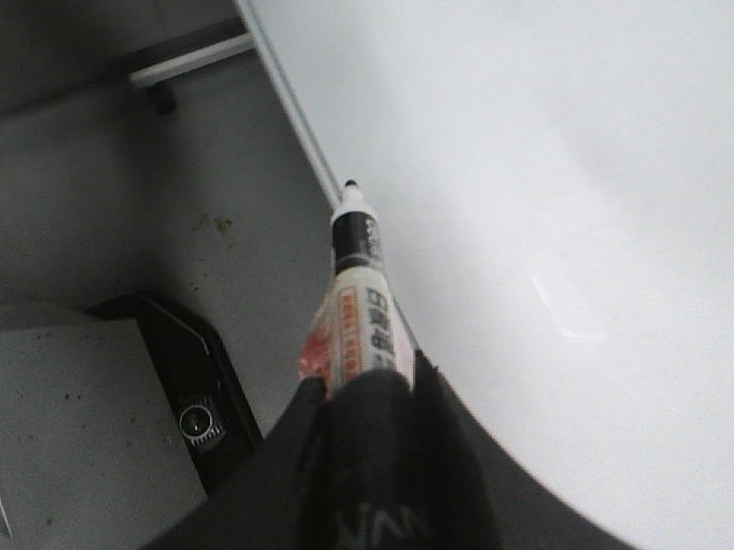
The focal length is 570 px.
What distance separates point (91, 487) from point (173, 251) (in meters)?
0.580

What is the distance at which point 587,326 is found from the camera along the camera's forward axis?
1.112ft

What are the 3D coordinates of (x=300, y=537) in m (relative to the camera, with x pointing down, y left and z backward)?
(0.029, 0.007, -0.065)

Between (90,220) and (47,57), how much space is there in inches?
11.94

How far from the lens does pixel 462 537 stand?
0.065m

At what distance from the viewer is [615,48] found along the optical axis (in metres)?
0.303

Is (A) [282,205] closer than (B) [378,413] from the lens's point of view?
No

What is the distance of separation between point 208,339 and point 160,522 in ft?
1.217

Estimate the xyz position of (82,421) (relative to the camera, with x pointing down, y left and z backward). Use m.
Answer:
(0.169, 0.329, -0.673)

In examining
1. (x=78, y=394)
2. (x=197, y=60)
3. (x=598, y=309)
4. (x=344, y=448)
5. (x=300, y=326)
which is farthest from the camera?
(x=197, y=60)

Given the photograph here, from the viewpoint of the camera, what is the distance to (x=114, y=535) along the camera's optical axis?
638 mm

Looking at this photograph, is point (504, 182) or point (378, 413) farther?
point (504, 182)

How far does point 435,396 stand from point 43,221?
121.4cm

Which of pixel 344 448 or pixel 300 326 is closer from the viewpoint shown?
pixel 344 448

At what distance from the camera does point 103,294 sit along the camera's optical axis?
1101 mm

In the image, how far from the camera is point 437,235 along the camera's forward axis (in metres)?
0.410

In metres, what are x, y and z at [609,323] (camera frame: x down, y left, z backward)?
(0.027, -0.138, -0.329)

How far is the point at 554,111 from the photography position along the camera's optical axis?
328 millimetres

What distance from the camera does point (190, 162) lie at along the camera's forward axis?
1.190m

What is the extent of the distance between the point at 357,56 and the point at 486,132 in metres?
0.130

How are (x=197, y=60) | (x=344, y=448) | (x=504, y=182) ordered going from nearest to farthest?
(x=344, y=448) → (x=504, y=182) → (x=197, y=60)

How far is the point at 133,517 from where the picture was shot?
26.78 inches

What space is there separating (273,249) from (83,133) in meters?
0.460
